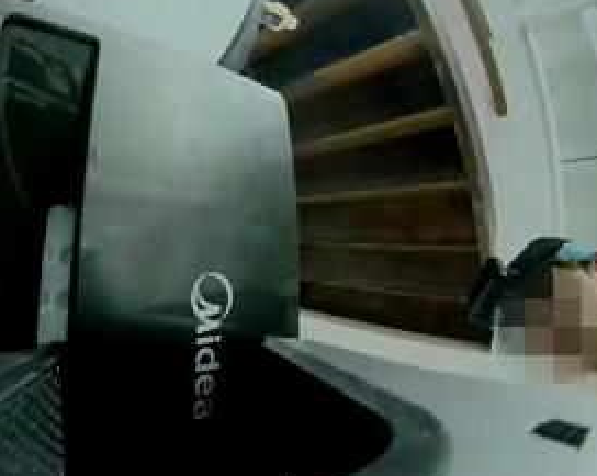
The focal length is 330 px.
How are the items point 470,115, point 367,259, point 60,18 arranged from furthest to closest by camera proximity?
1. point 367,259
2. point 470,115
3. point 60,18

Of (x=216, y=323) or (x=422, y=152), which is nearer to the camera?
(x=216, y=323)

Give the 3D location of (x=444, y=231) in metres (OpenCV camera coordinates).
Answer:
(0.611, -0.018, 1.454)

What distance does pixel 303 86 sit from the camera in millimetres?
1411

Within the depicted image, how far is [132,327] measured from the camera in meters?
0.078

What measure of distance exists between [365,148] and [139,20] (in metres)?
1.320

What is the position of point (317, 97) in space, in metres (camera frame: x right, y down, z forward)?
(0.112, -0.641, 1.505)

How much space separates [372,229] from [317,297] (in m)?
0.720

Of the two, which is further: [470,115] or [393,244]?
[393,244]

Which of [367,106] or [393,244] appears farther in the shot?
[393,244]

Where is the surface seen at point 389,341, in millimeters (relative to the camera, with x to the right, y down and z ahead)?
(455, 501, 1709)

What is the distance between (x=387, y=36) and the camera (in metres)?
1.104

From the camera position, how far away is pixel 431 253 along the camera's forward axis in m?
1.624

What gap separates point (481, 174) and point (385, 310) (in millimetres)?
937

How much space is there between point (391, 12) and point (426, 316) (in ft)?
4.525

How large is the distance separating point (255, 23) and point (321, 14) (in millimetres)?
968

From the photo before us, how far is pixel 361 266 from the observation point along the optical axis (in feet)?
6.163

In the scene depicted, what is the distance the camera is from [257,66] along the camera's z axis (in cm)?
154.5

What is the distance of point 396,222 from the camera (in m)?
1.595

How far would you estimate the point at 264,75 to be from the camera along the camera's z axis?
152.0 cm

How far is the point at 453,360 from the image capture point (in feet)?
4.936

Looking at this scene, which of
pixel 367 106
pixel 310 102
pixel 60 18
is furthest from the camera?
pixel 310 102

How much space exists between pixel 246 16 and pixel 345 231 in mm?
1434
